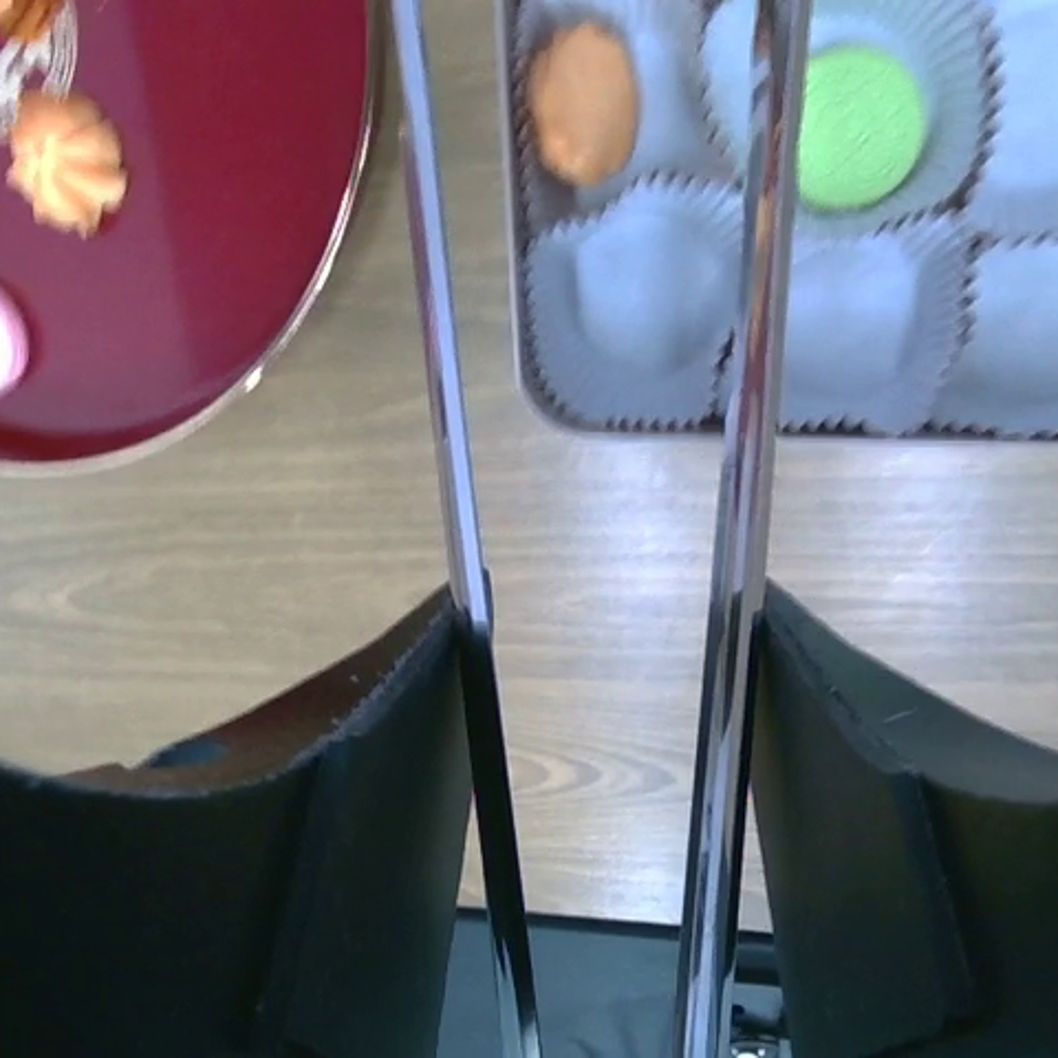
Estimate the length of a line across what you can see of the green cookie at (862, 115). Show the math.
True span ≈ 4.4 cm
Edges: (862, 45), (862, 208)
Span in pixels = 208 − 45 = 163 px
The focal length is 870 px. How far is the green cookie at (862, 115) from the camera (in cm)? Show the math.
Depth = focal length × true span / span in pixels = 870 × 4.4 / 163 = 23.5 cm
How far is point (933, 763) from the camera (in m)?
0.074
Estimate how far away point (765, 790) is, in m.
0.120
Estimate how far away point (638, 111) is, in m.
0.258
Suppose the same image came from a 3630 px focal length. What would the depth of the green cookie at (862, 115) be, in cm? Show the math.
Depth = focal length × true span / span in pixels = 3630 × 4.4 / 163 = 98.0 cm
